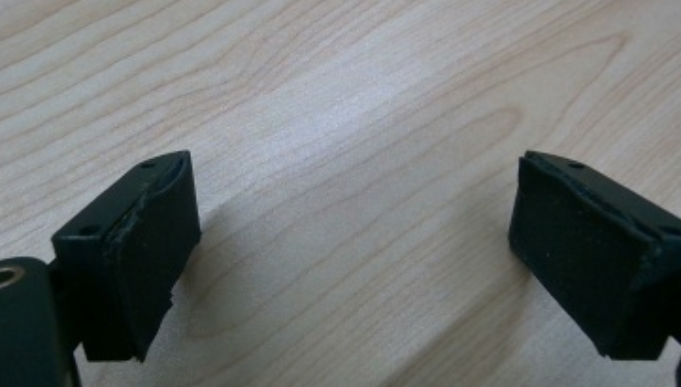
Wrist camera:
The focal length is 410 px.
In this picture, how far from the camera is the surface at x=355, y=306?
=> 9.6 cm
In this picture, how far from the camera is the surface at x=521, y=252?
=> 9.8 cm
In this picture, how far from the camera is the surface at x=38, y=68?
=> 11.9 cm
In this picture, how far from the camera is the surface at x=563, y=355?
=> 9.3 cm
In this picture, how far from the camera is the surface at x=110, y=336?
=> 6.4 cm
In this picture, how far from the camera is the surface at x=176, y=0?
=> 13.2 cm
